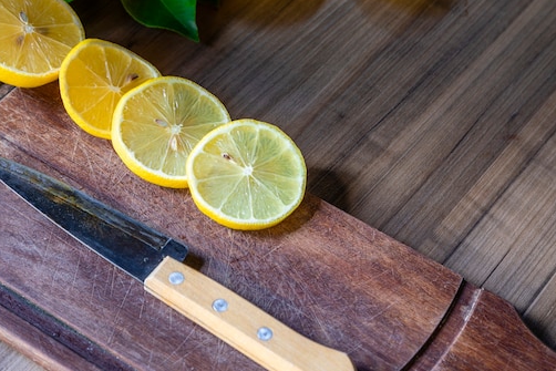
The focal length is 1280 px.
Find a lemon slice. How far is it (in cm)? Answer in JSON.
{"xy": [21, 33], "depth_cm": 64.1}
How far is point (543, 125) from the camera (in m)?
0.663
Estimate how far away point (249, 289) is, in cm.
59.2
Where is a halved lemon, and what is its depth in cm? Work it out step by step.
Position in the image: (247, 175)
Opposite edges: (187, 167), (305, 182)
Apparent size = sqrt((305 - 187)^2 + (182 - 167)^2) = 119 px
Real size ≈ 5.6 cm
Depth = focal length * real size / apparent size = 1280 * 5.6 / 119 = 60.2 cm
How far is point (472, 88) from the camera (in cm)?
67.9
